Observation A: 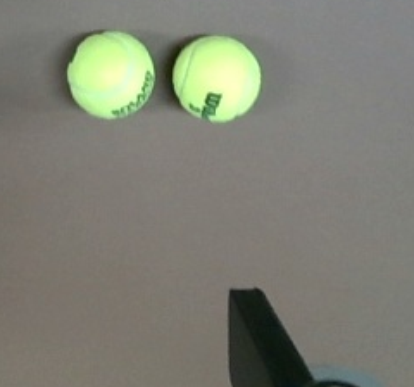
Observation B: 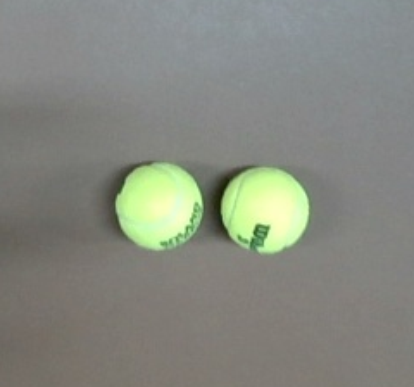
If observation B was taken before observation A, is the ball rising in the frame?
yes
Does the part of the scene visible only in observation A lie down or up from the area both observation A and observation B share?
down
